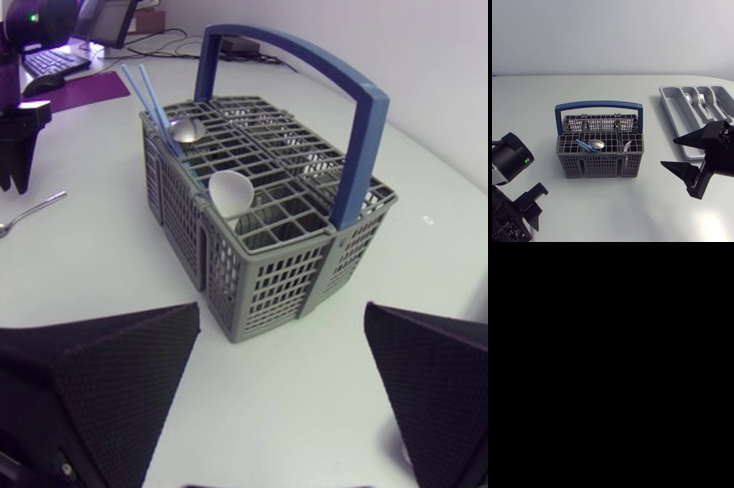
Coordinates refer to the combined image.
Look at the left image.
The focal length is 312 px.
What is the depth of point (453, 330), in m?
0.062
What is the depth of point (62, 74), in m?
0.638
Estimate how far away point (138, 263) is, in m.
0.287
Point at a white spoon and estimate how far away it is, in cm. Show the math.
Location: (231, 193)
Opposite edges: (219, 171), (244, 213)
Size in the image = sqrt((244 - 219)**2 + (213 - 171)**2) = 49 px
Real size ~ 2.9 cm
Distance = focal length * real size / size in the image = 312 * 2.9 / 49 = 18.5 cm
